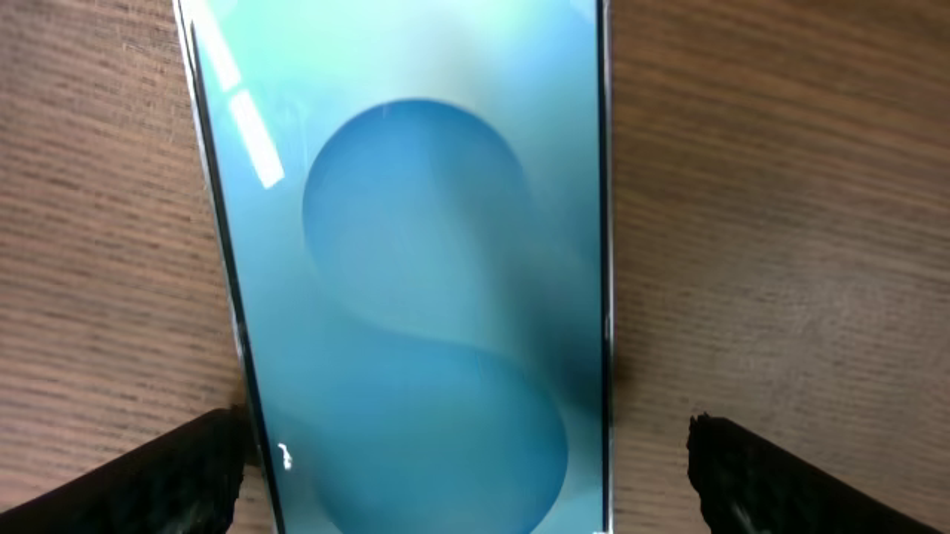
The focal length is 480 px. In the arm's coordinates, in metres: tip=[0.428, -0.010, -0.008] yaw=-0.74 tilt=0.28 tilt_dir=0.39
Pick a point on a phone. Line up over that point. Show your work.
Phone: pixel (404, 116)
Where the gripper would land: (467, 424)
Gap right in the picture ≈ -0.012 m
Gap up in the picture ≈ 0.062 m
Picture right, in the arm's axes = (cos(yaw), sin(yaw)) = (cos(-0.74), sin(-0.74)) = (0.738, -0.674)
Picture up, in the arm's axes = (-sin(yaw), cos(yaw)) = (0.674, 0.738)
Move = gap right × picture right + gap up × picture up = -0.012 × (0.738, -0.674) + 0.062 × (0.674, 0.738) = (0.033, 0.054) m
New position = tip + move = (0.428, -0.010) + (0.033, 0.054) = (0.461, 0.044) m
Length of the move = √(0.033² + 0.054²) = 0.063 m
Lined up before the move (within 0.02 m)? 0.063 ≥ 0.02, so no
